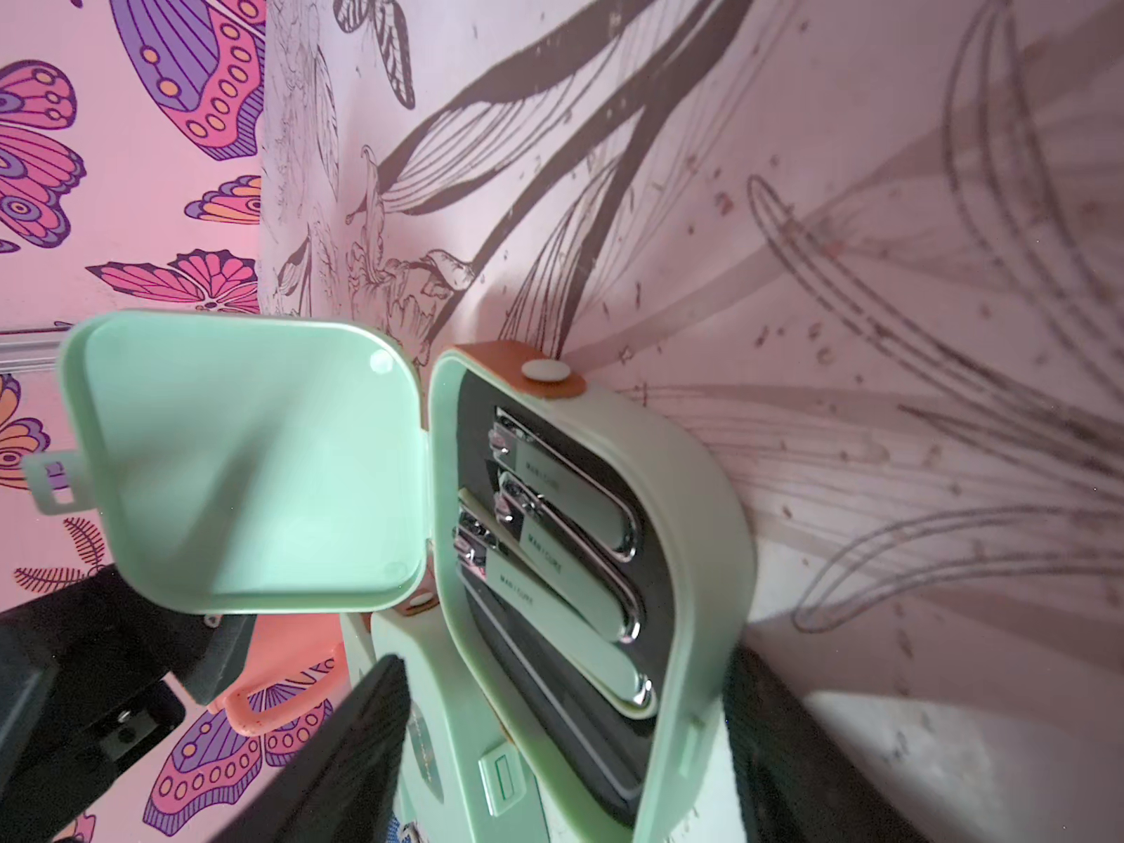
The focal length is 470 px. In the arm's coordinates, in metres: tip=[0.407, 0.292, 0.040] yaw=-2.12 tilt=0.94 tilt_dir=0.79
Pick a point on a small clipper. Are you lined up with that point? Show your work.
Small clipper: at (524, 454)
Going straight down, the gripper lands at: (611, 657)
Offset right in the picture ≈ -0.030 m
Offset up in the picture ≈ 0.034 m
Picture right, in the arm's axes = (cos(yaw), sin(yaw)) = (cos(-2.12), sin(-2.12)) = (-0.522, -0.853)
Picture up, in the arm's axes = (-sin(yaw), cos(yaw)) = (0.853, -0.522)
Move = offset right × picture right + offset up × picture up = -0.030 × (-0.522, -0.853) + 0.034 × (0.853, -0.522) = (0.045, 0.008) m
Target = tip + move = (0.407, 0.292) + (0.045, 0.008) = (0.452, 0.300) m
Length of the move = √(0.045² + 0.008²) = 0.046 m
Lined up (within 0.02 m)? 0.046 ≥ 0.02, so no
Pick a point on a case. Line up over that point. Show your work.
Case: at (262, 469)
Going straight down, the gripper lands at: (611, 657)
Offset right in the picture ≈ -0.118 m
Offset up in the picture ≈ 0.012 m
Picture right, in the arm's axes = (cos(yaw), sin(yaw)) = (cos(-2.12), sin(-2.12)) = (-0.522, -0.853)
Picture up, in the arm's axes = (-sin(yaw), cos(yaw)) = (0.853, -0.522)
Move = offset right × picture right + offset up × picture up = -0.118 × (-0.522, -0.853) + 0.012 × (0.853, -0.522) = (0.072, 0.094) m
Target = tip + move = (0.407, 0.292) + (0.072, 0.094) = (0.479, 0.386) m
Length of the move = √(0.072² + 0.094²) = 0.118 m
Lined up to begin with (within 0.02 m)? 0.118 ≥ 0.02, so no
